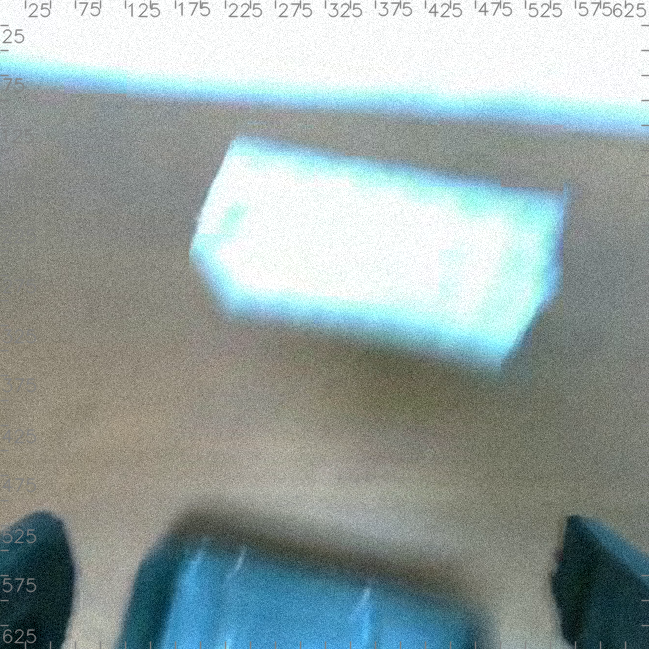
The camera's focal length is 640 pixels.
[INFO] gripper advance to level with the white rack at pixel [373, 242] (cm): 23.2
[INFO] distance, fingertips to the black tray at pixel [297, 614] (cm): 27.6
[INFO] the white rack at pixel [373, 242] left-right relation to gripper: right
